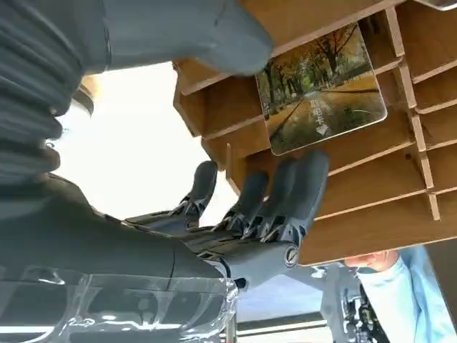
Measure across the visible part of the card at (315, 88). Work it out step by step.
Physical span ≈ 5.4 cm
Opposite edges: (262, 107), (372, 70)
Span in pixels = √((372 − 262)² + (107 − 70)²) = 116 px
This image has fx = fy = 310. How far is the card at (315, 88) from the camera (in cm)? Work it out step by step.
Depth = focal length × physical span ÷ span in pixels = 310 × 5.4 ÷ 116 = 14.4 cm
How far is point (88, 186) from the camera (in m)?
0.368
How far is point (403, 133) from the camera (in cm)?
16.0
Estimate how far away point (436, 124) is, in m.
0.159
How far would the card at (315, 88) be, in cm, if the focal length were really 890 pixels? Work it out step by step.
Depth = focal length × physical span ÷ span in pixels = 890 × 5.4 ÷ 116 = 41.4 cm
